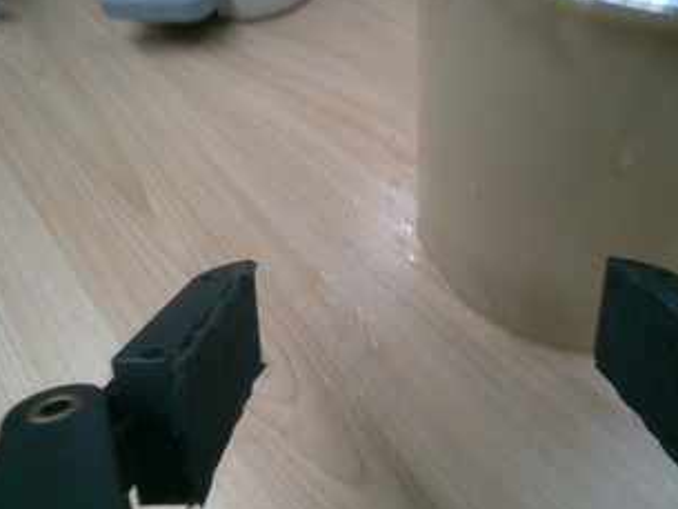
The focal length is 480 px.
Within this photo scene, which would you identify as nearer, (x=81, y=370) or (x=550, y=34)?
(x=550, y=34)

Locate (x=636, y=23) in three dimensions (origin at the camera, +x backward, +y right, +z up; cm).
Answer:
(-7.6, 5.0, 3.9)

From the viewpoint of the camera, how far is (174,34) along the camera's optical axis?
0.316 metres

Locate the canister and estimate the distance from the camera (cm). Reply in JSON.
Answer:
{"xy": [627, 154], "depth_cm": 9.7}

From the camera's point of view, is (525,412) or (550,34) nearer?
(550,34)

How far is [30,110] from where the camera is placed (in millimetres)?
284

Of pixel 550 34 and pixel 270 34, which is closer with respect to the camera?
pixel 550 34

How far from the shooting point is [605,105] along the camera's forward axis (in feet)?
0.299

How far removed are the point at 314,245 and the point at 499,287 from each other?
0.082 m

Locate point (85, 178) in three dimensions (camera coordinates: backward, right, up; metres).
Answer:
(-0.247, -0.122, 0.037)

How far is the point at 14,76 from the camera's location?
12.02 inches

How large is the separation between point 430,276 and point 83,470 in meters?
0.157

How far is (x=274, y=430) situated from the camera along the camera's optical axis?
167mm

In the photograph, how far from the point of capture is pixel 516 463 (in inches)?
5.93

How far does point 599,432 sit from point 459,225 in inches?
3.28

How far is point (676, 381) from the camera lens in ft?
0.216

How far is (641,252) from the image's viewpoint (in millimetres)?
109

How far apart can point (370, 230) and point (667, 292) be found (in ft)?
0.480
